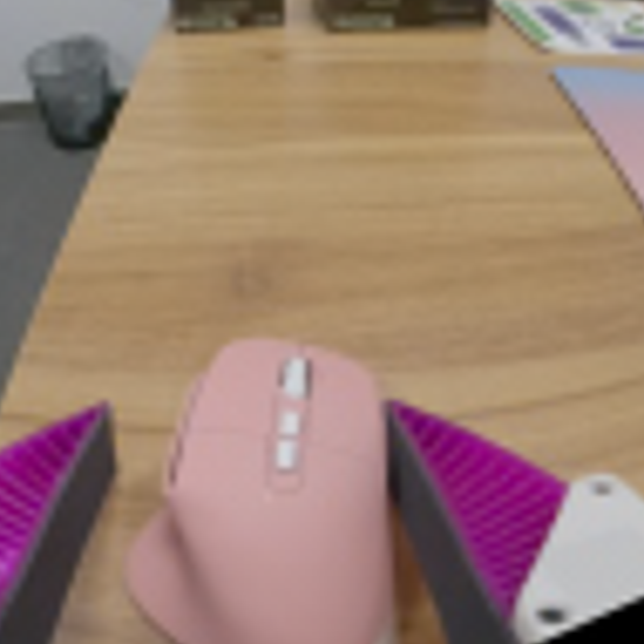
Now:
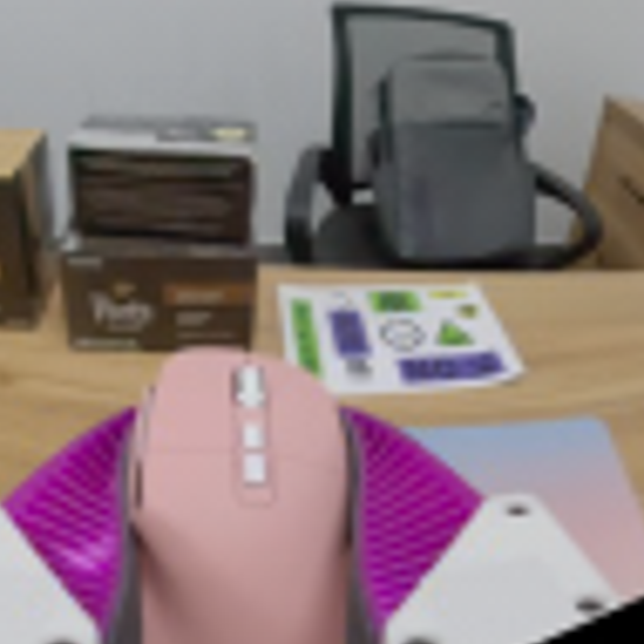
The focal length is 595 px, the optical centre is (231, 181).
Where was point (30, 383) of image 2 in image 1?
[301, 58]
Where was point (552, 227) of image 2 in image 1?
hidden
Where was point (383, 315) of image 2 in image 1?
[577, 13]
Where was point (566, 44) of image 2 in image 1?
out of view
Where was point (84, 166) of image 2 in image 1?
out of view
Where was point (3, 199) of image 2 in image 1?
out of view
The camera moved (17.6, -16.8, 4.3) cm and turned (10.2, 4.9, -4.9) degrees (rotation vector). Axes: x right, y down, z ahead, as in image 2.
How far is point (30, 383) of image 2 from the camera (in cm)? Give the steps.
Same point in image 1: (301, 58)
Lens distortion: too large to triangulate
Depth ≈ 42.7 cm
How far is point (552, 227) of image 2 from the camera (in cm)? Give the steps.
Same point in image 1: hidden, so can't triangulate
Depth ≈ 180.4 cm
